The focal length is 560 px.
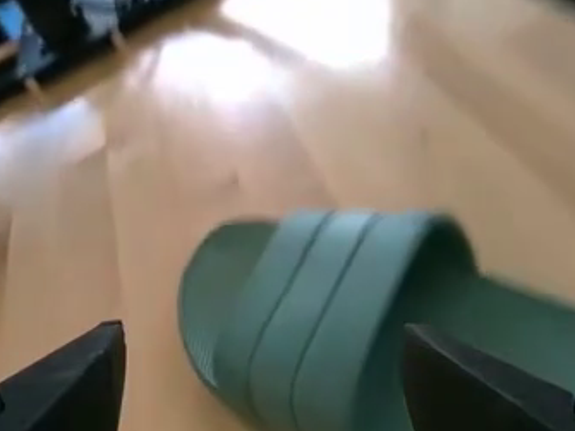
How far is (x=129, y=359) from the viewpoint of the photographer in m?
0.31

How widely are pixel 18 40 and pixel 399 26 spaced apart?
20.11 inches

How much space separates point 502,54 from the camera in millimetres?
382

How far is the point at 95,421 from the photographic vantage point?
81 mm

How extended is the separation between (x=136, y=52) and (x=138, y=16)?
0.190 feet

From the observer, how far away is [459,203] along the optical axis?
0.31 metres

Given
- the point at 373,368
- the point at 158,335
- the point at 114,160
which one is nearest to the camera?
the point at 373,368

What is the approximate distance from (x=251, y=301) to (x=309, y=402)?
0.178ft

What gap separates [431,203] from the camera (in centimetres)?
31.6

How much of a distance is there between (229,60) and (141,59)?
12.0cm

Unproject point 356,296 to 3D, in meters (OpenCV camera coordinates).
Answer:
(0.026, 0.032, 0.219)

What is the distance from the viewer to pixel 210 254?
297 millimetres

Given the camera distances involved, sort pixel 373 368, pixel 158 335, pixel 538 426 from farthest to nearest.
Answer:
pixel 158 335, pixel 373 368, pixel 538 426

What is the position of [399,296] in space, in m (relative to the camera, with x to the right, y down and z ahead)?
(0.042, 0.031, 0.219)

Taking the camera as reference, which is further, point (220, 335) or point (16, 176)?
point (16, 176)

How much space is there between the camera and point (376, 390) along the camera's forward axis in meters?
0.21

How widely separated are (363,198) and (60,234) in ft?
0.76

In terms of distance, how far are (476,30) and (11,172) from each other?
1.354ft

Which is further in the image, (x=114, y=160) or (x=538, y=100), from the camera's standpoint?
(x=114, y=160)

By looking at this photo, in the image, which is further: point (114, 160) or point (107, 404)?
point (114, 160)

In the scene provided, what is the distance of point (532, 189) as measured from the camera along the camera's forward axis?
301mm

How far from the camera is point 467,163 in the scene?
0.33 m

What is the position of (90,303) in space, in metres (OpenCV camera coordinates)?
(-0.130, 0.057, 0.349)
